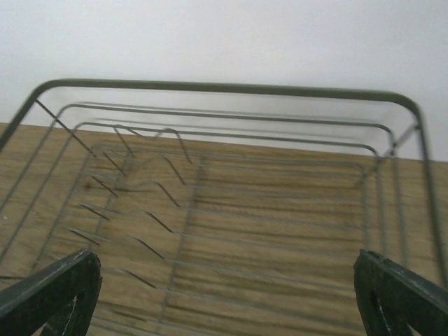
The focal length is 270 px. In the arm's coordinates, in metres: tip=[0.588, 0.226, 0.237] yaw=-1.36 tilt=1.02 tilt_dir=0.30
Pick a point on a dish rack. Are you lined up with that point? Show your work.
Dish rack: at (220, 236)
Where the gripper would land if lowered vertically: (255, 316)
Gap right in the picture: about -0.037 m
Gap up in the picture: about 0.082 m
Picture right, in the arm's axes = (cos(yaw), sin(yaw)) = (cos(-1.36), sin(-1.36)) = (0.209, -0.978)
Picture up, in the arm's axes = (-sin(yaw), cos(yaw)) = (0.978, 0.209)
Move = gap right * picture right + gap up * picture up = -0.037 * (0.209, -0.978) + 0.082 * (0.978, 0.209) = (0.072, 0.053) m
New position = tip + move = (0.588, 0.226) + (0.072, 0.053) = (0.660, 0.279) m
Length of the move = sqrt(0.072^2 + 0.053^2) = 0.089 m
Lined up (within 0.02 m)? 0.089 >= 0.02, so no
